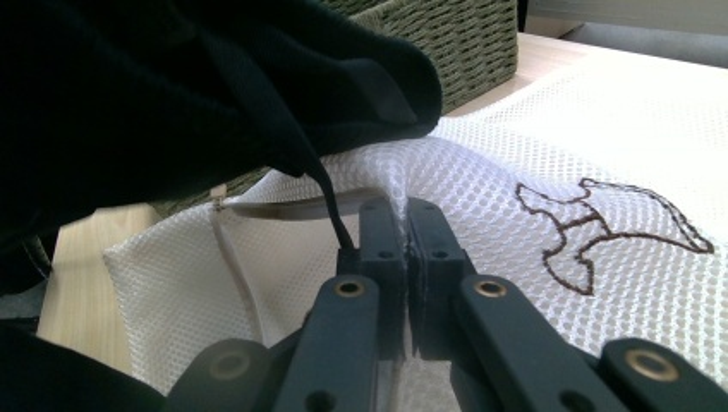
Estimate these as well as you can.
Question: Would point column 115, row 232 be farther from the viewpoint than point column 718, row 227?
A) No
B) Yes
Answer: B) Yes

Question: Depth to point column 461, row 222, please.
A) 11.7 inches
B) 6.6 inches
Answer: B) 6.6 inches

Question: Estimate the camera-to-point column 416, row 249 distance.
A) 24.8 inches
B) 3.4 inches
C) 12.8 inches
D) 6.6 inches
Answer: B) 3.4 inches

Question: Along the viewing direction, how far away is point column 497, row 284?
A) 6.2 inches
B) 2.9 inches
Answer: B) 2.9 inches

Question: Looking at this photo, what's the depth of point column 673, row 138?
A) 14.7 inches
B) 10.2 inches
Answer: B) 10.2 inches

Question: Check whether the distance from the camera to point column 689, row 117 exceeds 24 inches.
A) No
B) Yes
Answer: A) No

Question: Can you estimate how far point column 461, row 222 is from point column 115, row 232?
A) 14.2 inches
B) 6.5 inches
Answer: A) 14.2 inches

